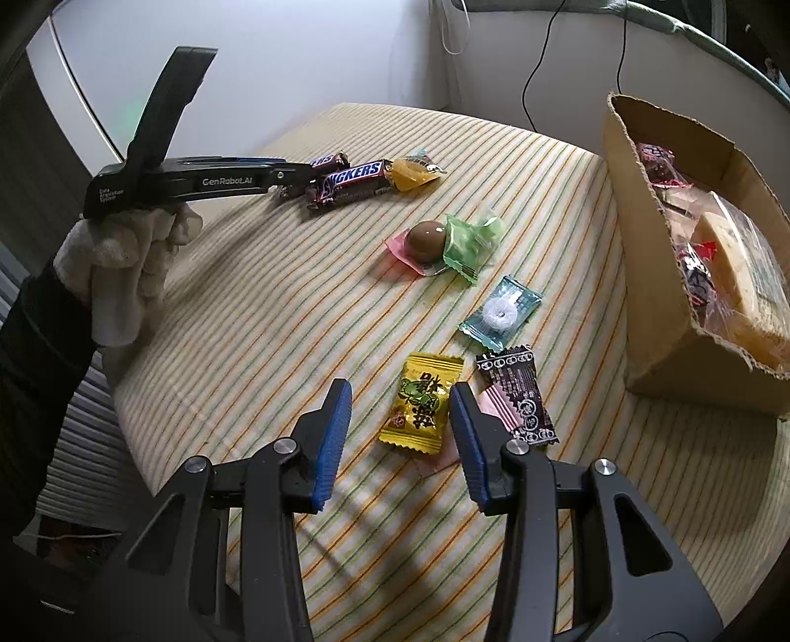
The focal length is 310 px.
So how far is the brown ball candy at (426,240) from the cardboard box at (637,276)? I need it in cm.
12.2 cm
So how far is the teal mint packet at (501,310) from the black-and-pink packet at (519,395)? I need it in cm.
4.6 cm
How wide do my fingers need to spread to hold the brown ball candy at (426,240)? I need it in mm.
24 mm
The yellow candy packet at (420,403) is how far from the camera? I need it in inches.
4.8 in
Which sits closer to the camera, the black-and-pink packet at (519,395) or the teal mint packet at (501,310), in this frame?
the black-and-pink packet
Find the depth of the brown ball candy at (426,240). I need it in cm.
17.0 cm
